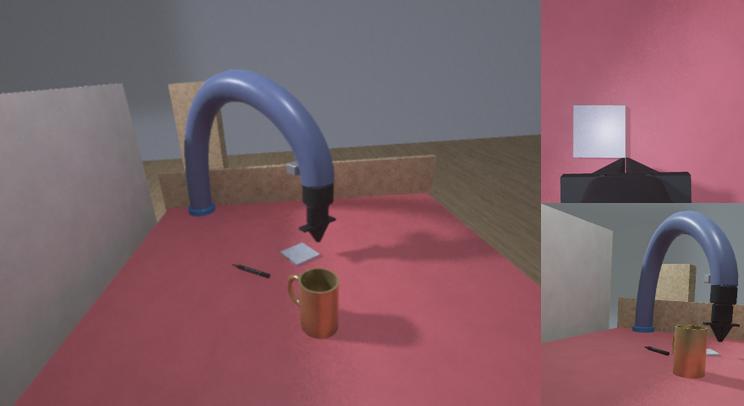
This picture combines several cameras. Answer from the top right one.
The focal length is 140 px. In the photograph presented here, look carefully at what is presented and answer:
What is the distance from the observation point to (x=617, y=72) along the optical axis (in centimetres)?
19.0

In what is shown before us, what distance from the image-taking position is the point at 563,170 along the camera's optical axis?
7.12 inches

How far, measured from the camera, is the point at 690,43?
20.1 centimetres

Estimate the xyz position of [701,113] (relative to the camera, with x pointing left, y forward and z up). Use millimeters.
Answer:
(-78, 203, -16)

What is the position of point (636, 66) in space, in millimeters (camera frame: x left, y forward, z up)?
(10, 193, 47)

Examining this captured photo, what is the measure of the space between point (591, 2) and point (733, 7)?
7.55 inches

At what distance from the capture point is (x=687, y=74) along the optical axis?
0.201 metres

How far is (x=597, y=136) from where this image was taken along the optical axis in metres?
0.180

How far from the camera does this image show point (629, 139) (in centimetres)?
19.1

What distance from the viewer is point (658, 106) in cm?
19.6

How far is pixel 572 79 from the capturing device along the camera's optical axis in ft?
0.601

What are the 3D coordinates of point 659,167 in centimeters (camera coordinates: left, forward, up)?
(-2.2, 19.6, -8.9)

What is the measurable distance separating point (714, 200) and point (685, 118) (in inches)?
4.59

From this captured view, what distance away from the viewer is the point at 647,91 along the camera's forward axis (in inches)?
7.66

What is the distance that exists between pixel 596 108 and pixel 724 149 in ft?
0.591
